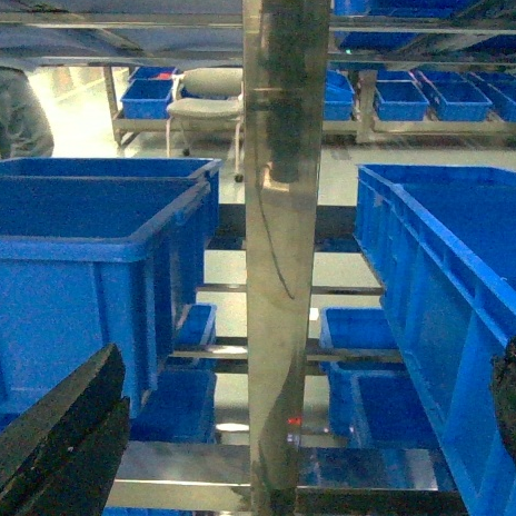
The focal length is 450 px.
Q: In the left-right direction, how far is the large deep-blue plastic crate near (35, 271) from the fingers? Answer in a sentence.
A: Lining my fingers up with the large deep-blue plastic crate near (35, 271) takes a sideways move of 20.2 centimetres to the left.
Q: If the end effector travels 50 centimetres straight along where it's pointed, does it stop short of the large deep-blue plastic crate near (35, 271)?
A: no
